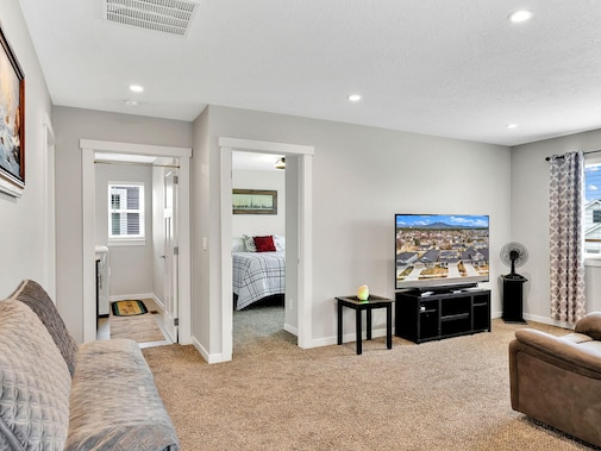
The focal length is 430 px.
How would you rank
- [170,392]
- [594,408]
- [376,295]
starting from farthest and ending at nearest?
[376,295]
[170,392]
[594,408]

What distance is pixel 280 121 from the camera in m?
4.46

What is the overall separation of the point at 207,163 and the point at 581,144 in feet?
14.7

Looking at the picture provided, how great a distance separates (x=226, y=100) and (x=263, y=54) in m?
1.15

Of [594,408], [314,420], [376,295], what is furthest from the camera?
[376,295]

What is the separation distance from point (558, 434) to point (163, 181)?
4964mm

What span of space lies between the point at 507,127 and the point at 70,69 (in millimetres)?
4404

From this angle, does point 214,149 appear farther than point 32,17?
Yes

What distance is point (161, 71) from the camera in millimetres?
3291

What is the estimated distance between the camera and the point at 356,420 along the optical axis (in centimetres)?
281

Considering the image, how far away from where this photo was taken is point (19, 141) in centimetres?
219

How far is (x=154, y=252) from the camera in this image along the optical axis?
25.2ft

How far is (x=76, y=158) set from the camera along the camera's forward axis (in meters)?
4.26

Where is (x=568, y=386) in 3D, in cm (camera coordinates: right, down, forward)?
(158, 95, 243)

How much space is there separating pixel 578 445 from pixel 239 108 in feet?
12.4

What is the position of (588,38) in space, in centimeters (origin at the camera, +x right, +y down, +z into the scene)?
(178, -116, 259)

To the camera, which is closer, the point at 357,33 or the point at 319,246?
the point at 357,33

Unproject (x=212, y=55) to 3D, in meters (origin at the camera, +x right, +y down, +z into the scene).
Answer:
(-0.59, -1.14, 2.97)

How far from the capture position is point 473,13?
7.63 ft

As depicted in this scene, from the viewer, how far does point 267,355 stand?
431cm

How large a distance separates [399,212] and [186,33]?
3.25 m

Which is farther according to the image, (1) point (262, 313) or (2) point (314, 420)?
(1) point (262, 313)

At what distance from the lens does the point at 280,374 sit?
3753 mm
